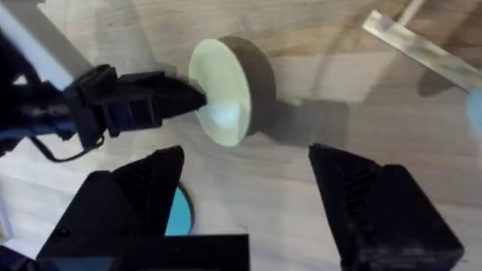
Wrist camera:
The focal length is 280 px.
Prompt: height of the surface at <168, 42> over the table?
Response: Roughly 0.0 inches

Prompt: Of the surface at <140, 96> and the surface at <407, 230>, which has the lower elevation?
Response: The surface at <140, 96>

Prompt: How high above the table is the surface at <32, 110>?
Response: Roughly 5.0 inches

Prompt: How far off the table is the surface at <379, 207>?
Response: Roughly 7.2 inches

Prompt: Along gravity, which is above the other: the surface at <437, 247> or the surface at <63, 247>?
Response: The surface at <63, 247>

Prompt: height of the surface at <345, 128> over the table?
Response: Roughly 0.0 inches

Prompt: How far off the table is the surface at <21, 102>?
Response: Roughly 5.1 inches

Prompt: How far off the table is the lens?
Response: Roughly 11.0 inches

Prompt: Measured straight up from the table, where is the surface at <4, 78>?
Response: Roughly 5.3 inches

